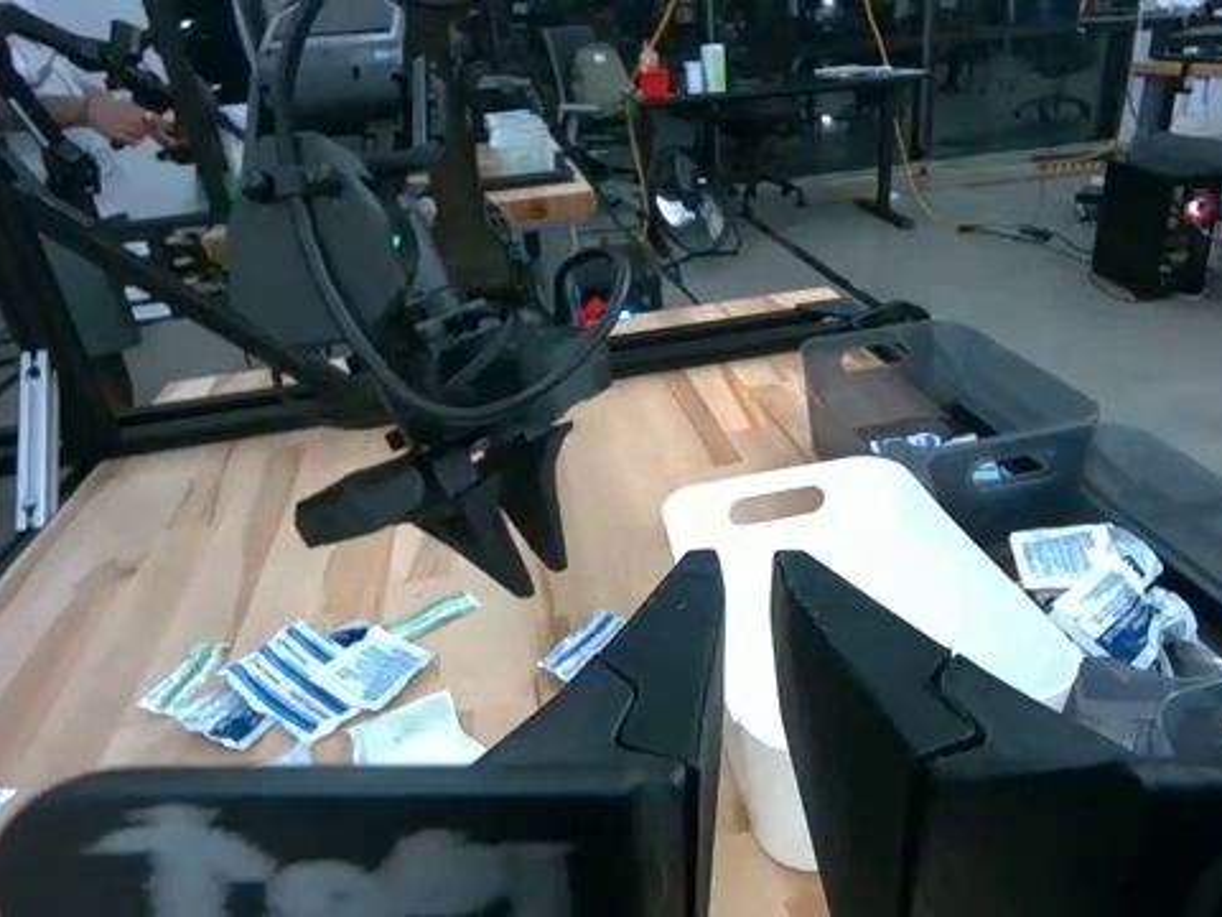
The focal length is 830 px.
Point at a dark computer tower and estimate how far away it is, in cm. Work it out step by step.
Pixel: (1162, 202)
Opposite edges: (1145, 299), (1166, 168)
Size in the image = √((1166 - 1145)² + (299 - 168)²) = 133 px
True size ≈ 46.4 cm
Depth = focal length × true size / size in the image = 830 × 46.4 / 133 = 289.6 cm
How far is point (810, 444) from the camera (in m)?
0.660
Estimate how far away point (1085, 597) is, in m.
0.393
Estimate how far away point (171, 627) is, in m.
0.508
